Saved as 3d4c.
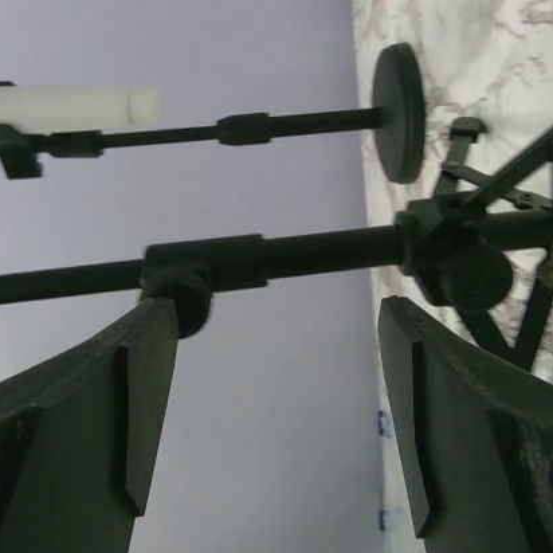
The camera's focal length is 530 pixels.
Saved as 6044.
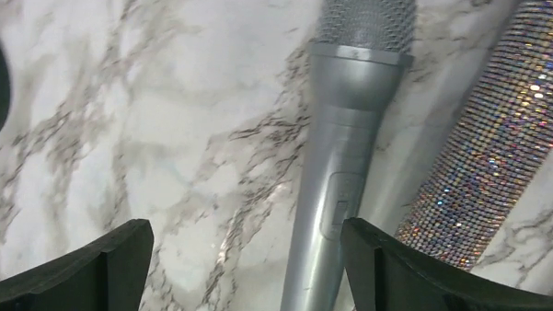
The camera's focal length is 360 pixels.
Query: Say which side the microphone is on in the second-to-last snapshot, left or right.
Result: left
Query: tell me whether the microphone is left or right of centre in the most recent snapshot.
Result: right
